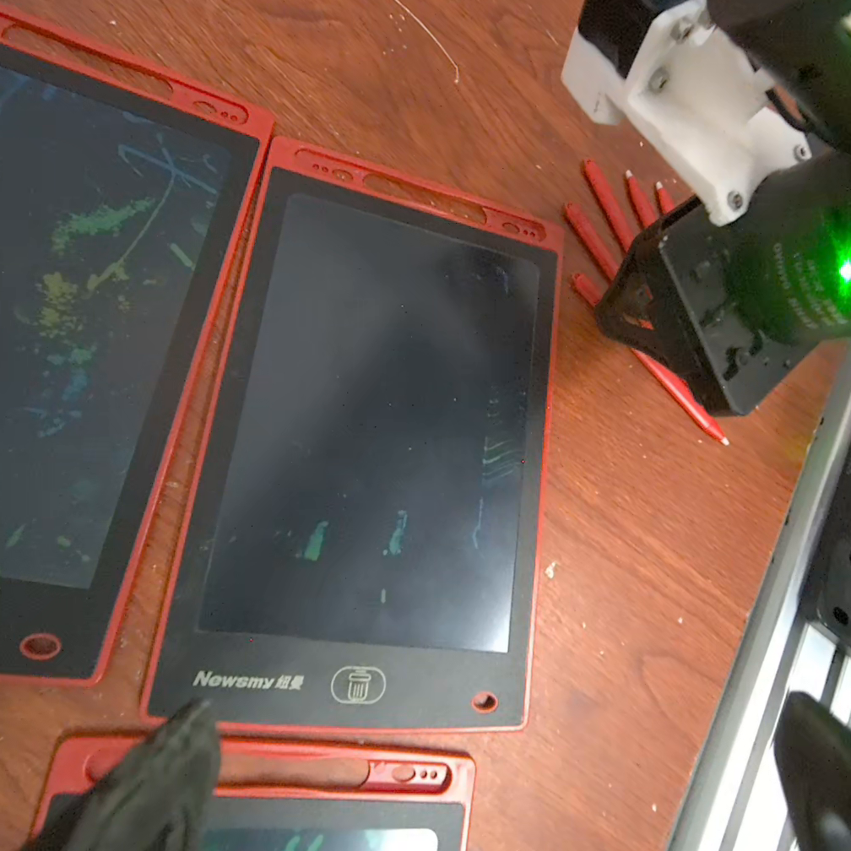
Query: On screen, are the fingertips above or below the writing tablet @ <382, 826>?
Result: Above
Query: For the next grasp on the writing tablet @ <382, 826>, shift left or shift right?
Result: Left
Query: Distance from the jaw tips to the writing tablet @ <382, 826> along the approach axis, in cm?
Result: 5.7 cm
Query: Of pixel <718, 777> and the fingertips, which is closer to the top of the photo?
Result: The fingertips
